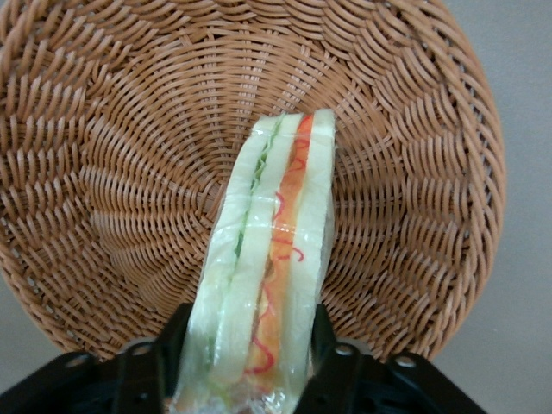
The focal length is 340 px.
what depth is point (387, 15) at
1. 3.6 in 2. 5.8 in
2

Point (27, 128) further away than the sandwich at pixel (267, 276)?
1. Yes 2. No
1

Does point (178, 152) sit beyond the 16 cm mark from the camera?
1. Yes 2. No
1

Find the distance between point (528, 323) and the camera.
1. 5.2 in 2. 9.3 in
2

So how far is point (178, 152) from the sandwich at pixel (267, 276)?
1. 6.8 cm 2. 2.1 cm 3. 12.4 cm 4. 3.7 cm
3

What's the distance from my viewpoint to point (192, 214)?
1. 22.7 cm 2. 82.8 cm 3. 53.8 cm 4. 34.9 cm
1

